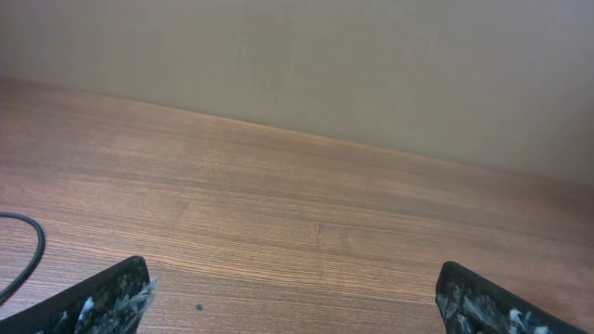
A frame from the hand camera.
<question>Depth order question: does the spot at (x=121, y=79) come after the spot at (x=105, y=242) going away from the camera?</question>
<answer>yes</answer>
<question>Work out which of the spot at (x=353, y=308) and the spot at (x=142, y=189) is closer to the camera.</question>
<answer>the spot at (x=353, y=308)</answer>
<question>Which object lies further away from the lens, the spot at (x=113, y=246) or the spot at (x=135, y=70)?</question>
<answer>the spot at (x=135, y=70)</answer>
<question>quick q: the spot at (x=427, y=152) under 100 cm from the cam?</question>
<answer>yes</answer>
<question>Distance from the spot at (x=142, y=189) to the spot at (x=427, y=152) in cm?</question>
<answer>approx. 57.2 cm</answer>
